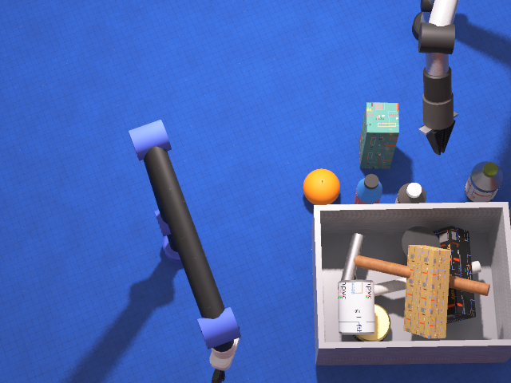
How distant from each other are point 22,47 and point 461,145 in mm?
1054

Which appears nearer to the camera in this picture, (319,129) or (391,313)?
(391,313)

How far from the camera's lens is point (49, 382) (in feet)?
7.523

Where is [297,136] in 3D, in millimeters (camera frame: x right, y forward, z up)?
(96, 2481, 127)

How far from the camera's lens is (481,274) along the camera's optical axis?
235.6cm

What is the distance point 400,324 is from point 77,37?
1.016 meters

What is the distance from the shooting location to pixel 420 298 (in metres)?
2.194

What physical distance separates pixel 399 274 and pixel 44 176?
0.831 meters

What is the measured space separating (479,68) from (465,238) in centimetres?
46.1

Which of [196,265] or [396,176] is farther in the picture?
[396,176]

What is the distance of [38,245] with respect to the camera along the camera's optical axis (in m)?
2.400

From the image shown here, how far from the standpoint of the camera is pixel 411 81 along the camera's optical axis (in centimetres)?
252.4

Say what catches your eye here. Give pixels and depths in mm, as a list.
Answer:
- bottle [368, 191]: 2285 mm

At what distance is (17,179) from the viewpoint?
8.058 ft

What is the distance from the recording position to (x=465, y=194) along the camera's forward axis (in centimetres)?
241.4

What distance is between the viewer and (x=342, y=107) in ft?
8.217

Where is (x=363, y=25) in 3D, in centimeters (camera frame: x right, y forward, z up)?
(25.7, 257.9, 39.6)
